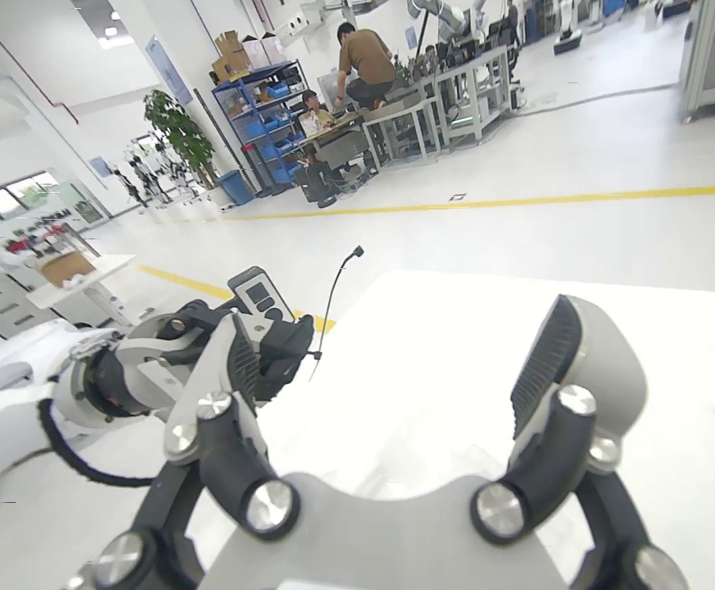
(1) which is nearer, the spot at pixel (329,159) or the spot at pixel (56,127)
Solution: the spot at pixel (329,159)
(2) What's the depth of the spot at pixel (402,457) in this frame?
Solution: 1.1 ft
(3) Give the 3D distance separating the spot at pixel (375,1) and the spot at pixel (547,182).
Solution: 11.0 ft
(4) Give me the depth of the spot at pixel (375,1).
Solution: 12.1 ft
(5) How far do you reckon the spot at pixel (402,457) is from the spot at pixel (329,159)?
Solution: 13.4 ft
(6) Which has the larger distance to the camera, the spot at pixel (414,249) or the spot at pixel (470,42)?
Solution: the spot at pixel (470,42)
